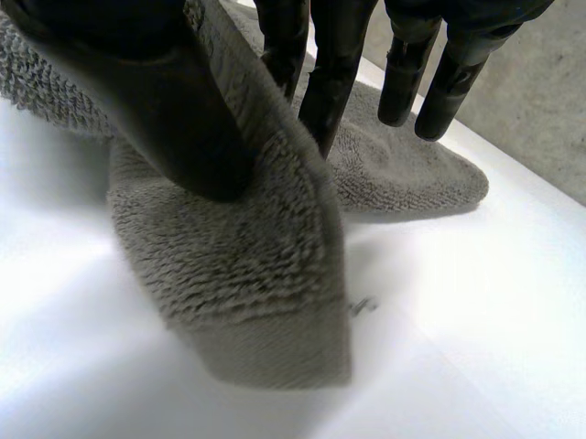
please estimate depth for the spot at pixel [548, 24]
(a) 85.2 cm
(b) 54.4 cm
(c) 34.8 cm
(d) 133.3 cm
b
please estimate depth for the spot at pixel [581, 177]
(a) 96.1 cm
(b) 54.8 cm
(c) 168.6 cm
b
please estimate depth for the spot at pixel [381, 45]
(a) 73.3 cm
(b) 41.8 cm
a
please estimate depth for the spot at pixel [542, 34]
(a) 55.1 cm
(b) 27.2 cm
a
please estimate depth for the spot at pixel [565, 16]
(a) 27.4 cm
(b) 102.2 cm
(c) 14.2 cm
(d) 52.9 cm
d
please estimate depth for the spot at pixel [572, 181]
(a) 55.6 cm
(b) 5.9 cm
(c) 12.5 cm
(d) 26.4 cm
a
